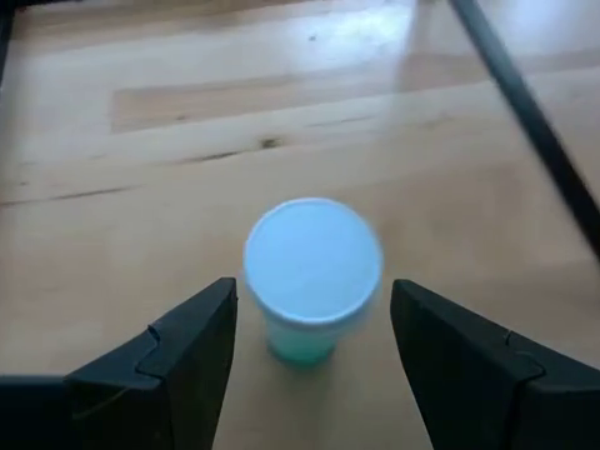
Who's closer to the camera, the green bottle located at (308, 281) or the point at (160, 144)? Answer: The green bottle located at (308, 281).
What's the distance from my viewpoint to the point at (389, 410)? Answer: 123mm.
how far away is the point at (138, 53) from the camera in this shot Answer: 193mm.
